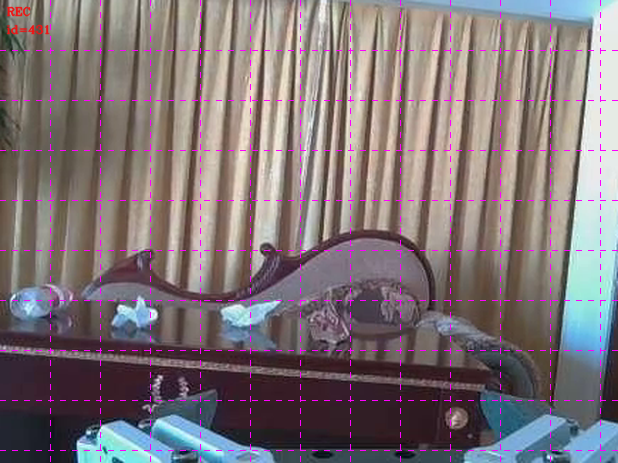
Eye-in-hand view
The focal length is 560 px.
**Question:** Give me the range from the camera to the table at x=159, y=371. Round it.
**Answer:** ~1.0 meters

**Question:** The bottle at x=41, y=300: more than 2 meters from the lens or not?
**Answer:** no

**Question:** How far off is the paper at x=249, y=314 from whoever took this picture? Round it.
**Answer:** ~1.2 meters

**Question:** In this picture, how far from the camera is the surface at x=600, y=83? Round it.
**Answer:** ~2.7 meters

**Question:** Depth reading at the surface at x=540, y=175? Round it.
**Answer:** ~3.2 meters

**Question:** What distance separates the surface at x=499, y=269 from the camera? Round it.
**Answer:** ~3.2 meters

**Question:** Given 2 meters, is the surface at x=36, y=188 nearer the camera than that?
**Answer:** no

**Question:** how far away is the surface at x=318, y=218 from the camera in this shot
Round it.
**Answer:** ~3.2 meters

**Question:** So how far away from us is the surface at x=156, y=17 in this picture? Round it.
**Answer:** ~3.2 meters

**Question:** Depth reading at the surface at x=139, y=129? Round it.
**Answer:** ~3.2 meters

